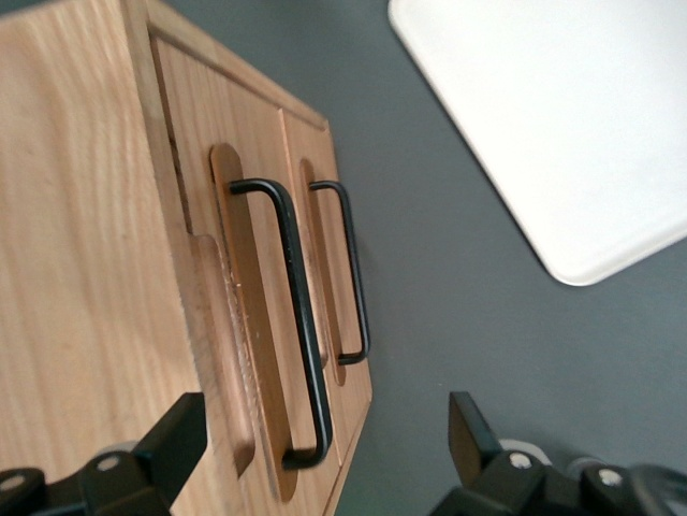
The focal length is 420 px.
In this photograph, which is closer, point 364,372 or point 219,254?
point 219,254

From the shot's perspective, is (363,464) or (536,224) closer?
(536,224)

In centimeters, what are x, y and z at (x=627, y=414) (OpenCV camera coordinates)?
(31.7, 17.7, 46.6)

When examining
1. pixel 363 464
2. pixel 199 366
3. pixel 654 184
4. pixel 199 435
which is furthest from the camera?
pixel 363 464

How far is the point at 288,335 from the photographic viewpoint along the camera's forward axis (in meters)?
0.26

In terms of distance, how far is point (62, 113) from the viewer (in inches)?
6.57

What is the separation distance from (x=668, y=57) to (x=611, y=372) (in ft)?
1.09

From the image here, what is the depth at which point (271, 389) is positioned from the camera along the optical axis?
226mm

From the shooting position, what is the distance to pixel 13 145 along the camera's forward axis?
179mm

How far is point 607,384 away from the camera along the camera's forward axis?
1.528ft

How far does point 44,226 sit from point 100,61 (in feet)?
0.25

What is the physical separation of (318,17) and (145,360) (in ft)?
1.43

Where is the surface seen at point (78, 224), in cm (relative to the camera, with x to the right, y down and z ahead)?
(-11.5, -1.5, 17.5)

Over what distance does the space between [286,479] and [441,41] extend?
1.442 ft

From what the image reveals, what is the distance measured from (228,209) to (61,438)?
13.7 centimetres

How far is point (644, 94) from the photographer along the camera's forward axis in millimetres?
413

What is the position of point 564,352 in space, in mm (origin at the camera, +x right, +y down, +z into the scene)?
(247, 107, 471)

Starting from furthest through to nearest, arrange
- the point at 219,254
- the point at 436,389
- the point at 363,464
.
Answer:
the point at 363,464 > the point at 436,389 > the point at 219,254

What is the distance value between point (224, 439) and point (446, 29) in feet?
1.47

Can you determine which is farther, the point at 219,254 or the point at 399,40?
the point at 399,40

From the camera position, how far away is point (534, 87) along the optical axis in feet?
1.42

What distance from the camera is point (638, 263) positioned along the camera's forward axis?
1.443 feet

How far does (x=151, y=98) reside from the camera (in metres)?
0.16
